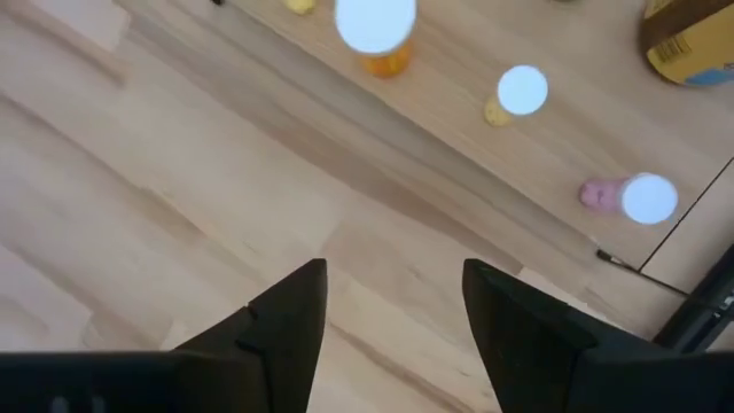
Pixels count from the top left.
Seen from the camera, the yellow label at pixel x=688, y=45 lies at a depth of 0.206 m.
Seen from the camera, pixel x=366, y=337 lies at a depth of 0.335 m.
Seen from the camera, the orange bottle at pixel x=377, y=29 lies at a depth of 0.207 m.
Seen from the camera, the small pink bottle at pixel x=632, y=196 lies at a depth of 0.200 m.
Seen from the camera, pixel x=587, y=124 lies at a depth of 0.255 m.
Seen from the camera, pixel x=226, y=80 lies at a depth of 0.336 m.
In the real scene, the orange bottle at pixel x=377, y=29 and the yellow label at pixel x=688, y=45 are separated by 0.174 m, point to point.
